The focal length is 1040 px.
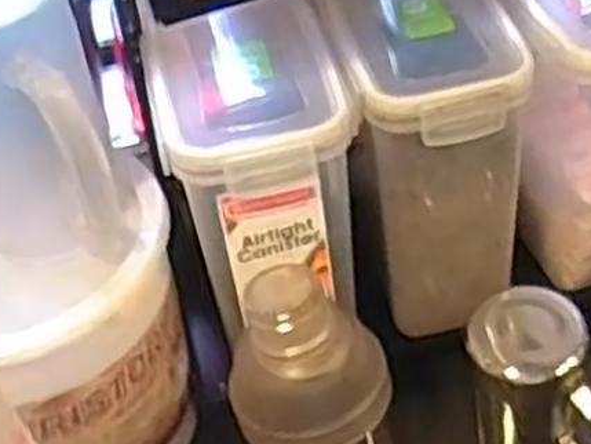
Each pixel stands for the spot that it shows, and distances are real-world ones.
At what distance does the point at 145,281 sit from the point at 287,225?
81 millimetres

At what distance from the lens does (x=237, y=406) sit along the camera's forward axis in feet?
1.88

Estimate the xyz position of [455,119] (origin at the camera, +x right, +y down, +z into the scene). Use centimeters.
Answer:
(8.5, -5.5, 54.8)

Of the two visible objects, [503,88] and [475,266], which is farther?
[475,266]

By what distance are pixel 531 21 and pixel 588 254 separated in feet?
0.56

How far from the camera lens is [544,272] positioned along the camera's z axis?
27.92 inches

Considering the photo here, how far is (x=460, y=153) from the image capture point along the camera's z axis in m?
0.57

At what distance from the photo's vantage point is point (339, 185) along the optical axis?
571 mm

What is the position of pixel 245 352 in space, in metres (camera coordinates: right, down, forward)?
(-0.026, 0.070, 0.567)

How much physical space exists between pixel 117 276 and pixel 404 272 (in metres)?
0.19

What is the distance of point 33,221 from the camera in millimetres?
550

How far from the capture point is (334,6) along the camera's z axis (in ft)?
2.03

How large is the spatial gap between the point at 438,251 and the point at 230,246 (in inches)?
5.35

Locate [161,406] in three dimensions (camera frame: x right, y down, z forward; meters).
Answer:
(-0.077, 0.108, 0.621)

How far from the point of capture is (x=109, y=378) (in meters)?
0.56

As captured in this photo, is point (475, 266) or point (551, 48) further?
point (475, 266)

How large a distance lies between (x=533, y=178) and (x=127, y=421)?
0.986 feet

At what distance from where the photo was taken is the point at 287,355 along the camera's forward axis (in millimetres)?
550

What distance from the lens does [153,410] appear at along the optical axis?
2.016 ft

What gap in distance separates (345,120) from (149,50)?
128 millimetres
